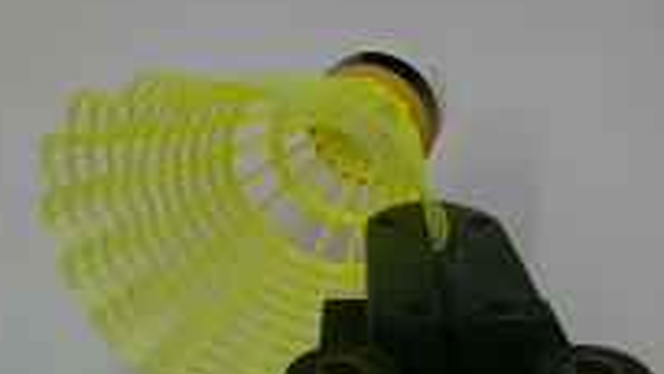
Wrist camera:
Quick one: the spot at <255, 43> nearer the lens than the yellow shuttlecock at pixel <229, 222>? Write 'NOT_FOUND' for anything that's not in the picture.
nope
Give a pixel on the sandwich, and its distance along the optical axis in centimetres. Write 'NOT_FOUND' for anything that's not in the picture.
NOT_FOUND
